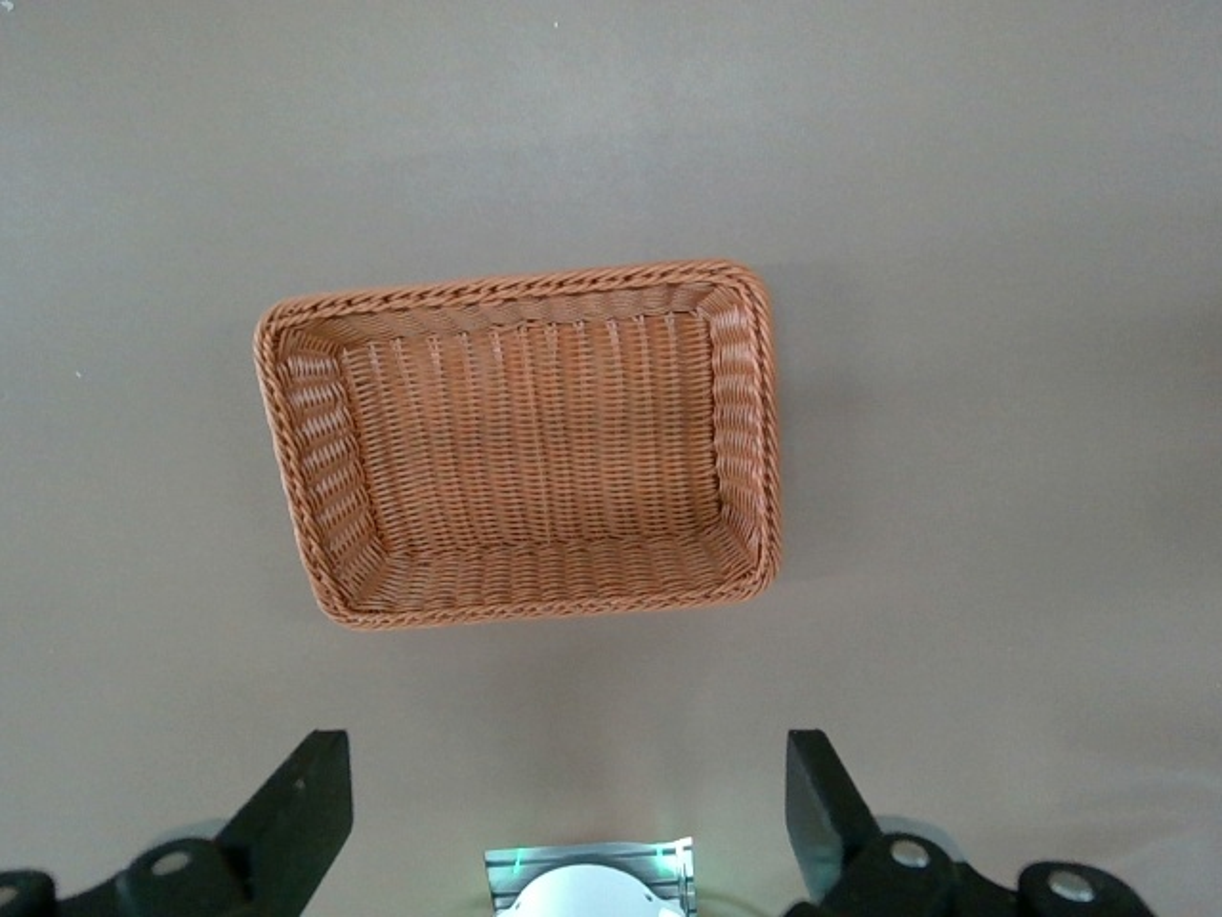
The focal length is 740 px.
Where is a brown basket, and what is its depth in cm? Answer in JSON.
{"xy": [545, 444], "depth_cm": 56.3}
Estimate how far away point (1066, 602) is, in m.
0.601
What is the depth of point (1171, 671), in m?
0.618
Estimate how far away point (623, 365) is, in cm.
54.6
